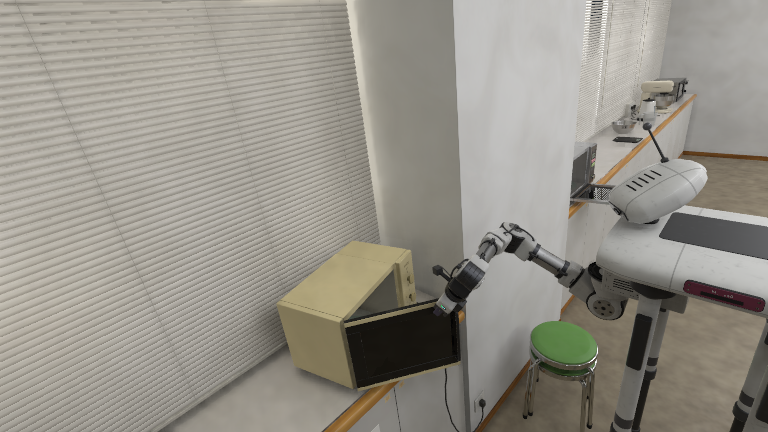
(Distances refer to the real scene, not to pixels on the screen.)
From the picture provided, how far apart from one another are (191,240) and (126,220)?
19.0 centimetres

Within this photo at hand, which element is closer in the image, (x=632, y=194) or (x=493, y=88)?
(x=632, y=194)

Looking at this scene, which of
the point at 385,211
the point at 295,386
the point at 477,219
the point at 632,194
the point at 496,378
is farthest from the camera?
the point at 496,378

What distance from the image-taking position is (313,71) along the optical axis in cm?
139.1

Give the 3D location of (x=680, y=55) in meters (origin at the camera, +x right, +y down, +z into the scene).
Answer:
(4.060, -2.198, 5.152)

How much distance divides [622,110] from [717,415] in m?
3.492

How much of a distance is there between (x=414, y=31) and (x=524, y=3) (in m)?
0.507

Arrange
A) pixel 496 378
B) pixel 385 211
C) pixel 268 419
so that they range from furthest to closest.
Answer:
pixel 496 378, pixel 385 211, pixel 268 419

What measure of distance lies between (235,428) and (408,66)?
1376mm

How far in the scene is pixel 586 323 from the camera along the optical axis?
8.752 feet

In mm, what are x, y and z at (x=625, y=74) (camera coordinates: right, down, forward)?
(2684, -1572, 4181)

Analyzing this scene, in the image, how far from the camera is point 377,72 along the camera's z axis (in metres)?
1.481

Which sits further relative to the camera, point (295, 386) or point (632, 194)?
point (295, 386)

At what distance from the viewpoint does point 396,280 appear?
1497mm

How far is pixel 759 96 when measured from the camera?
4.771m

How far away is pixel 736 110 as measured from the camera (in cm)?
496.6

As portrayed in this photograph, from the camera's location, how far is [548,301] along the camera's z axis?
7.905 feet

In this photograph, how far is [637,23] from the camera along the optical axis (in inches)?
162.55

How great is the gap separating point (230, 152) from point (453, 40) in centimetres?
80.8

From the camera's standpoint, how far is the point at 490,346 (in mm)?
1899

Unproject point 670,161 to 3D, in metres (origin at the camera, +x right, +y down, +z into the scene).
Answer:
(0.774, -0.147, 1.017)

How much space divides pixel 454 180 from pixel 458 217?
0.151m
